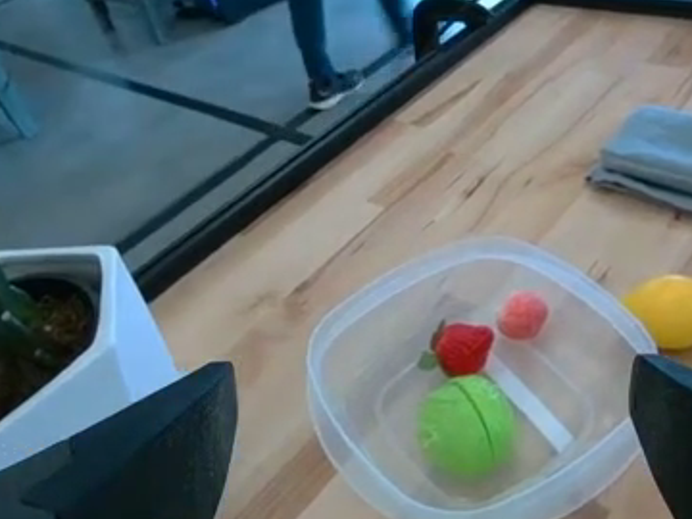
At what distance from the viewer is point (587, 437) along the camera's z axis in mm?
331

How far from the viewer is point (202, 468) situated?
0.090 meters

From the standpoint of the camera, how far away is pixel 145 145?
9.124ft

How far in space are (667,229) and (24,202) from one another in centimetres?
268.3

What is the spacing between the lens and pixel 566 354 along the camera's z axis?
0.373 meters

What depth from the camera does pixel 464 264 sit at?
15.61 inches

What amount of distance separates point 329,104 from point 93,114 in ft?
4.129

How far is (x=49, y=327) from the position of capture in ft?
0.992

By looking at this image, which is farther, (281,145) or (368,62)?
(368,62)

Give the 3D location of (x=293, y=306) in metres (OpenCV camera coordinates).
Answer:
(-0.039, 0.035, 0.463)

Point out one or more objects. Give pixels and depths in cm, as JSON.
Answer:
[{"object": "red strawberry", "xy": [462, 346], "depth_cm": 36.1}]

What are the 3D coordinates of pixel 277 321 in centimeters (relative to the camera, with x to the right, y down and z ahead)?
(-4.9, 4.6, 45.6)

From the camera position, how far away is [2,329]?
269 mm

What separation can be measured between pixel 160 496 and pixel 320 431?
0.256 m

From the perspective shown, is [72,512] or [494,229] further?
[494,229]

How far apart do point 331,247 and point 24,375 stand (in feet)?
0.887

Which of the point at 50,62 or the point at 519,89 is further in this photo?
the point at 50,62

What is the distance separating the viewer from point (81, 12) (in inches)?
175.56
